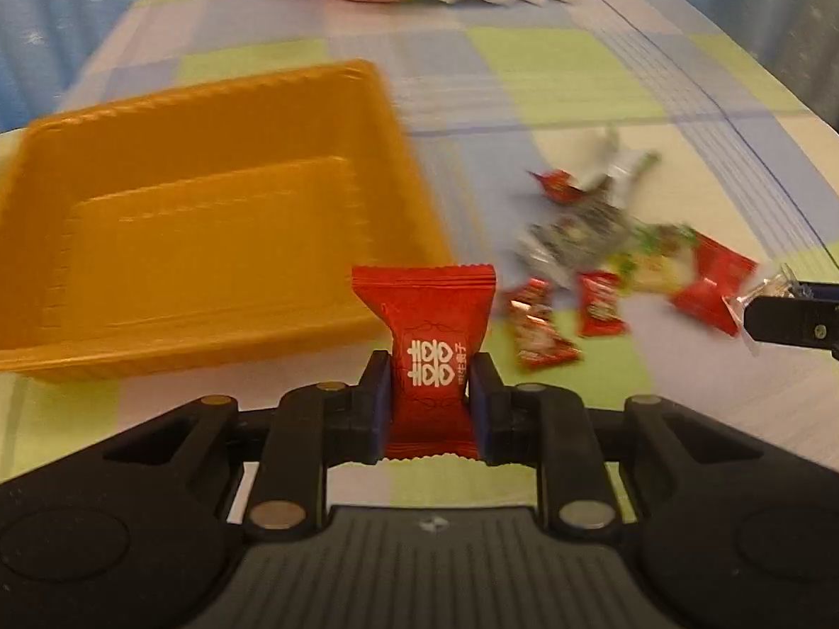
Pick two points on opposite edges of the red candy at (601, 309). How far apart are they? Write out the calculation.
Physical size ≈ 3.8 cm
Opposite edges: (600, 270), (603, 335)
Apparent size = sqrt((603 - 600)^2 + (335 - 270)^2) = 65 px
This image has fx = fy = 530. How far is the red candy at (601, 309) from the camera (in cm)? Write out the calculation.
Distance from the camera = focal length * physical size / apparent size = 530 * 3.8 / 65 = 31.0 cm
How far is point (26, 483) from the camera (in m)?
0.054
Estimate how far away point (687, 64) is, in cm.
53.8
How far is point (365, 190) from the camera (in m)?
0.348
